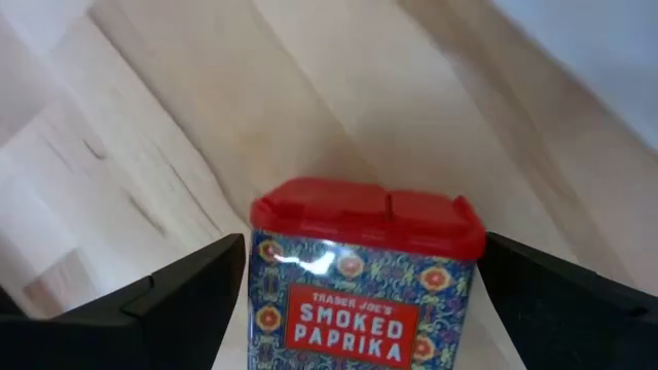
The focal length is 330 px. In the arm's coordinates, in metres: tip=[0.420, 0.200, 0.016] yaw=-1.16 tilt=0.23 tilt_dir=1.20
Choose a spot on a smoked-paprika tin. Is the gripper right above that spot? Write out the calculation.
Smoked-paprika tin: pixel (366, 251)
Spot straight below the gripper: (362, 246)
Gap right in the image ≈ 0.002 m
Gap up in the image ≈ 0.006 m
Image right, in the arm's axes = (cos(yaw), sin(yaw)) = (cos(-1.16), sin(-1.16)) = (0.399, -0.917)
Image up, in the arm's axes = (-sin(yaw), cos(yaw)) = (0.917, 0.399)
Move = gap right · image right + gap up · image up = 0.002 · (0.399, -0.917) + 0.006 · (0.917, 0.399) = (0.006, 0.001) m
Goal = tip + move = (0.420, 0.200) + (0.006, 0.001) = (0.426, 0.201) m
Length of the move = √(0.006² + 0.001²) = 0.006 m
Lined up (within 0.02 m)? 0.006 < 0.02, so yes
